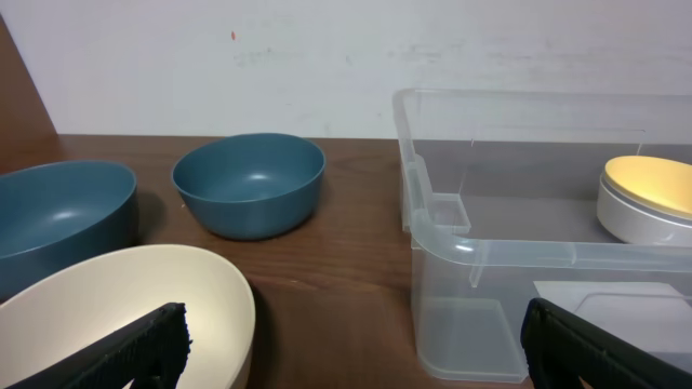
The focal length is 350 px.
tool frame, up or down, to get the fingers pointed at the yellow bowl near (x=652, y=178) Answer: down
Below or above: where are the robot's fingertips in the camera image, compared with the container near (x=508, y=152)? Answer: below
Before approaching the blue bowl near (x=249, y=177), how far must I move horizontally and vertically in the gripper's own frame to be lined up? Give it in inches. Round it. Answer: 5 in to the left; 4 in down
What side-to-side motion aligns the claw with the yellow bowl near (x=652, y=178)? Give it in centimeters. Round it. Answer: 30 cm to the right
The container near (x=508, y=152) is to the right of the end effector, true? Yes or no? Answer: yes
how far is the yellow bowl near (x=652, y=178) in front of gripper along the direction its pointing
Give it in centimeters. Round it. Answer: 25 cm
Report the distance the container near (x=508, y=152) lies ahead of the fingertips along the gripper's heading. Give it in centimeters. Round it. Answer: 32 cm
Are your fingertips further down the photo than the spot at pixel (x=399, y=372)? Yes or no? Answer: no
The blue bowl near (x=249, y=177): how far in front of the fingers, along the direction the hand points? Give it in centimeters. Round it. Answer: 36 cm
